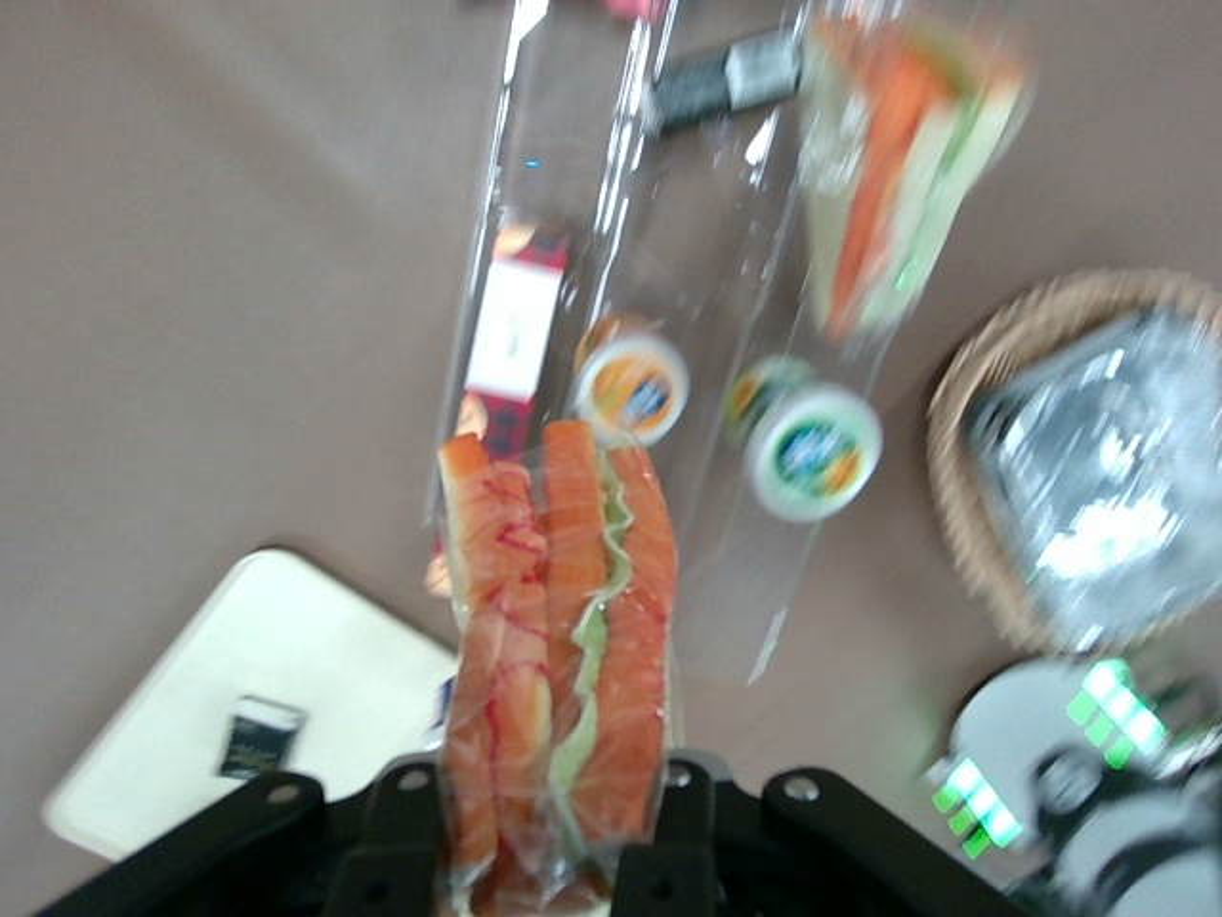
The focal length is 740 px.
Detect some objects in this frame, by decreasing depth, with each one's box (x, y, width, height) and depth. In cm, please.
white cutting board: [44, 548, 412, 312], 63.7 cm
clear plastic bag: [964, 309, 258, 342], 51.8 cm
wicker basket: [926, 271, 296, 382], 51.2 cm
round white-lidded container: [573, 332, 116, 113], 37.6 cm
round white-lidded container: [745, 384, 137, 139], 32.9 cm
clear plastic bag: [441, 422, 235, 491], 15.1 cm

